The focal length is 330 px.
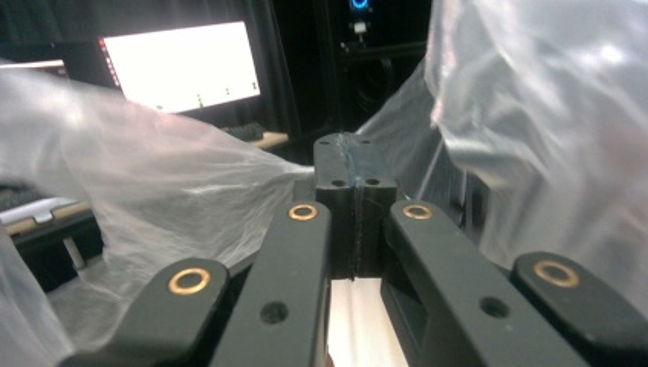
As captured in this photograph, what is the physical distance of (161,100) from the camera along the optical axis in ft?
4.597

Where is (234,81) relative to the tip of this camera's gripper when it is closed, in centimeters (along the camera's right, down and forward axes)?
(-43.3, -48.2, 147.1)

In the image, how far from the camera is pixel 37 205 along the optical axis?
991mm

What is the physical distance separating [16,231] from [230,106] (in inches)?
39.91

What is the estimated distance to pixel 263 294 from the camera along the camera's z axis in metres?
0.055

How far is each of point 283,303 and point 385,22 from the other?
1.853 m

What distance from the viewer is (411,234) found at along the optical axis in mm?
71

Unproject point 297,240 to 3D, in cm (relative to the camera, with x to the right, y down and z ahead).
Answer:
(-0.6, 1.2, 6.8)

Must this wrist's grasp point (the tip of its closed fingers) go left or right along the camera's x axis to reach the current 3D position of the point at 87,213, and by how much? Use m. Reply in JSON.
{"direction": "left", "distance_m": 0.650}

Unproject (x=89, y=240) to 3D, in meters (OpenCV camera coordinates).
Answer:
(-0.966, 0.234, 1.353)

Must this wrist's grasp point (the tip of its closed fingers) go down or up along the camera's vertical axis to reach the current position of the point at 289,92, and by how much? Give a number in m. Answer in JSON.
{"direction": "up", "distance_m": 0.522}

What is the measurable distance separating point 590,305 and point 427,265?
0.026 meters

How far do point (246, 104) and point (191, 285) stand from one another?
186.1 centimetres

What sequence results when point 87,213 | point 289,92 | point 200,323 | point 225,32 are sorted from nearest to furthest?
point 200,323 < point 87,213 < point 225,32 < point 289,92

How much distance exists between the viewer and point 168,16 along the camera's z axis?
1.724 metres

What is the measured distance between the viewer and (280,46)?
1.841m

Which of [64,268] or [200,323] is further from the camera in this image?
[64,268]

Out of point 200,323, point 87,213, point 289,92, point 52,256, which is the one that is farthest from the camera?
point 289,92

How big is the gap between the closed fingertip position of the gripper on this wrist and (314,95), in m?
1.942

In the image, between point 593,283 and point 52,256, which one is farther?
point 52,256

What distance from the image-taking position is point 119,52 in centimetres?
128.7

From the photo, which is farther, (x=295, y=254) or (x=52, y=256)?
(x=52, y=256)

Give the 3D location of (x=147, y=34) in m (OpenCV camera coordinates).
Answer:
(-0.716, -0.606, 1.333)

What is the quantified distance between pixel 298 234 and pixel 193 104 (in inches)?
61.81

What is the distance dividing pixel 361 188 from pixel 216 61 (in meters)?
1.610

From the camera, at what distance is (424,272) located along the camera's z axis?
0.205 ft

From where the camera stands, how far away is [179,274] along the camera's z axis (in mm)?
61
